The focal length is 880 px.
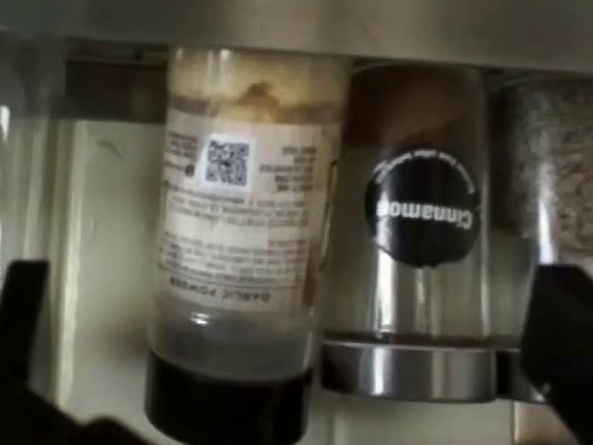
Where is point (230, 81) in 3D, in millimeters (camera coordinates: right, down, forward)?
(-14, -29, 185)

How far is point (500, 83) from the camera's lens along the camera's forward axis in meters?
0.25

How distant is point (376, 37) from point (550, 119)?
0.08 m

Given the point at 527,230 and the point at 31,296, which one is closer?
the point at 31,296

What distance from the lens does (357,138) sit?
0.24 meters

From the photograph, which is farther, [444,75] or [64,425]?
[444,75]

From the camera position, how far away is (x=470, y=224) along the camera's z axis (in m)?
0.24

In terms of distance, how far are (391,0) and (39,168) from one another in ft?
0.28

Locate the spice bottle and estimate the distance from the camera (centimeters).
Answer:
(244, 229), 18.4 centimeters

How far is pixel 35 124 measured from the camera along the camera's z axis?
0.19 metres

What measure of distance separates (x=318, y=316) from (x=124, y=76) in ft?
0.33

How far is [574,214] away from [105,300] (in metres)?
0.13

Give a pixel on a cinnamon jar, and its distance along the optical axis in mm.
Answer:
[405, 290], 236 mm

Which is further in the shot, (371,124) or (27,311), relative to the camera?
(371,124)

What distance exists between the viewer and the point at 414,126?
239mm

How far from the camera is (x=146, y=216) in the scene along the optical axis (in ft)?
0.84

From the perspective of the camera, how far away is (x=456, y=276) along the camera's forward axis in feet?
0.78

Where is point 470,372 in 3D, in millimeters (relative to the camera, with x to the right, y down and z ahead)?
(41, 36, 231)

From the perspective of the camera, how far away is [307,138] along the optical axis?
189 mm
